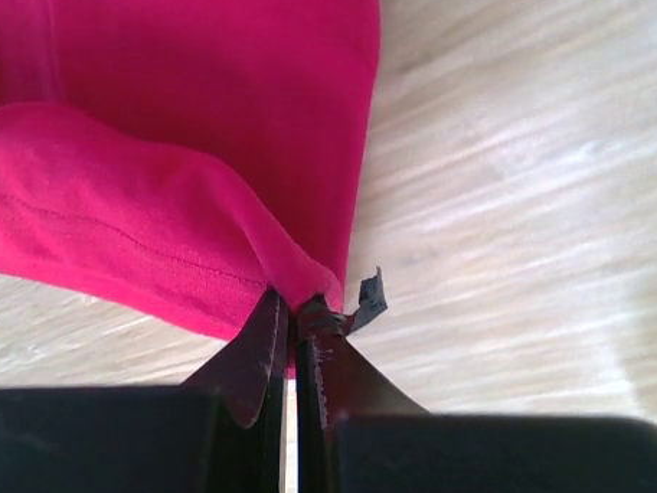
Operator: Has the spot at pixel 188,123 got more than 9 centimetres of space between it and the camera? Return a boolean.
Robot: true
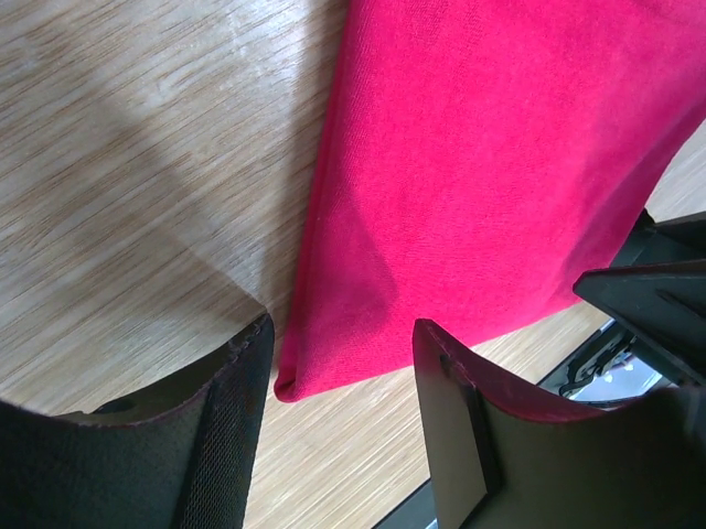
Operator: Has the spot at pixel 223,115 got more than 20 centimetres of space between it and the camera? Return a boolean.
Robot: false
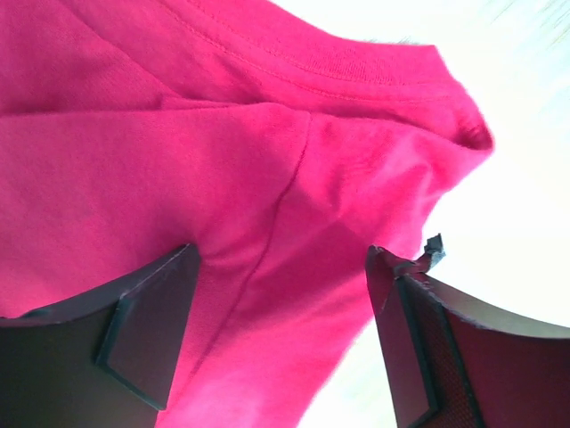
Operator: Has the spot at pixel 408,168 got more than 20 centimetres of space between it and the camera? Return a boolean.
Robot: false
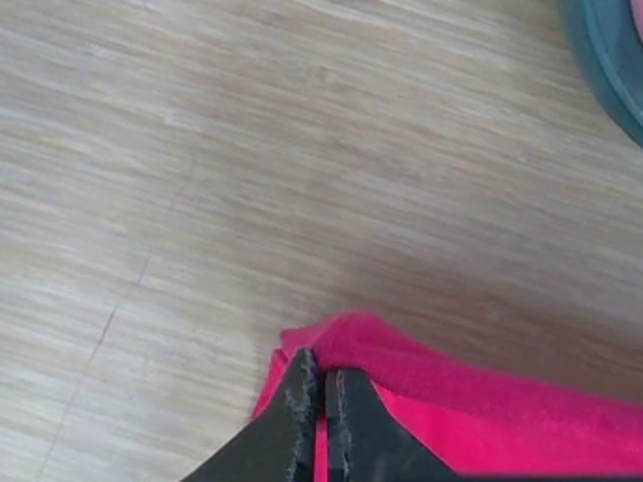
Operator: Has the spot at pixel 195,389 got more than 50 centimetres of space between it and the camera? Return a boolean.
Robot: false
